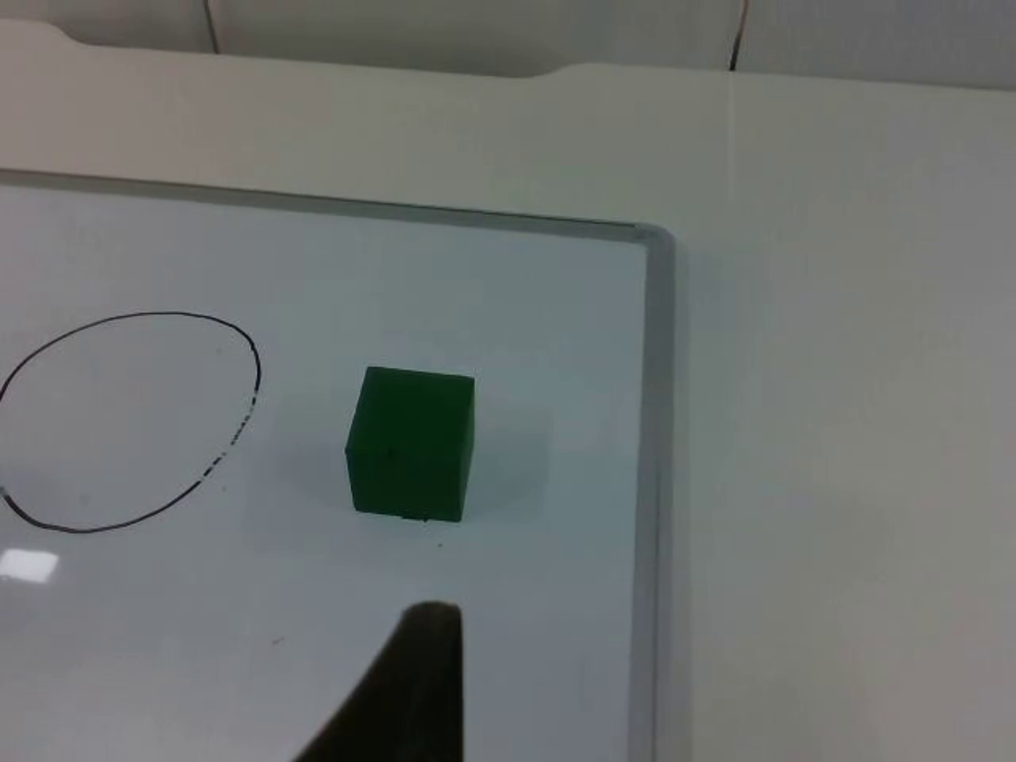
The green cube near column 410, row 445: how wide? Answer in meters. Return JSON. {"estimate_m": 0.054}
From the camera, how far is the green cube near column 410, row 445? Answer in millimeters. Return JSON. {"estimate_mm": 412}
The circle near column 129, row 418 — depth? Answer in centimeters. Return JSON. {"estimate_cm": 48.2}
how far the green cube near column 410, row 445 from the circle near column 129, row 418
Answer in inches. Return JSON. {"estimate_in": 6.4}
